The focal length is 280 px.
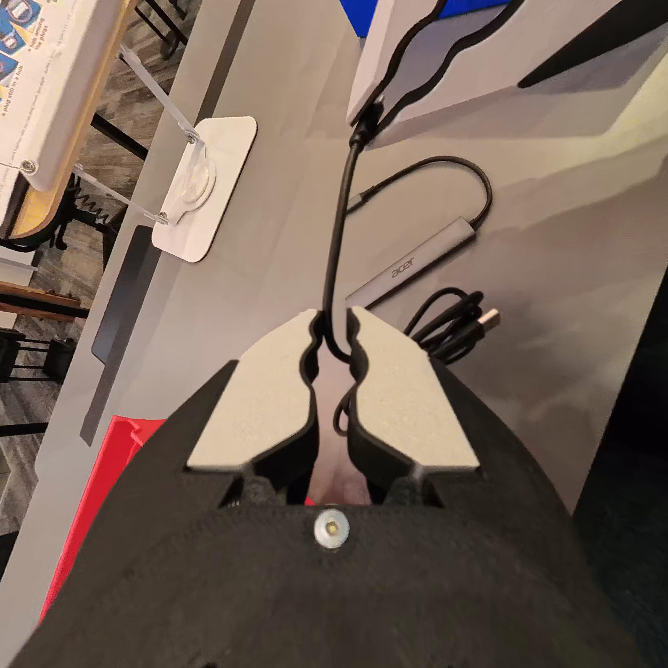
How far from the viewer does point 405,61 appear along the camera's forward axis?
294 mm

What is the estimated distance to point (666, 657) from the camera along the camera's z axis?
157mm

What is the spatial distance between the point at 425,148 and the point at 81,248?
3.226 m

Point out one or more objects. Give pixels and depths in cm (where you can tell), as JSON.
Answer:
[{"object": "black USB-C cable", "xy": [336, 224]}, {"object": "bundled black cable", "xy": [448, 325]}, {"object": "red bin", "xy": [108, 487]}, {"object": "grey hub", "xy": [415, 267], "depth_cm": 24.0}]

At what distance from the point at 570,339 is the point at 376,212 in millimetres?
193

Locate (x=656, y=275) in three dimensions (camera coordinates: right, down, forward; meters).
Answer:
(0.200, -0.036, 0.174)

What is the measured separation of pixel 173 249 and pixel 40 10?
9.79 inches

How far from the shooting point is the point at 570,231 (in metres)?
0.199

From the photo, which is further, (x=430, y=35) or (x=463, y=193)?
(x=430, y=35)

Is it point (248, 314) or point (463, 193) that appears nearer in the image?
point (463, 193)

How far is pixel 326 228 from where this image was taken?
307 millimetres

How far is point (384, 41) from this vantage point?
0.104m

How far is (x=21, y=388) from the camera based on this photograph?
257.0 cm

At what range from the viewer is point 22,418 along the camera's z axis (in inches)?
95.18

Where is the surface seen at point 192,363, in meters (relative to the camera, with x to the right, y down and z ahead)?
(-0.190, 0.040, 0.377)

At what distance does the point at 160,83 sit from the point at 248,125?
285.2cm

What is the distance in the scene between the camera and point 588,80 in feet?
0.687

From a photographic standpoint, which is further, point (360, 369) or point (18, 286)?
point (18, 286)
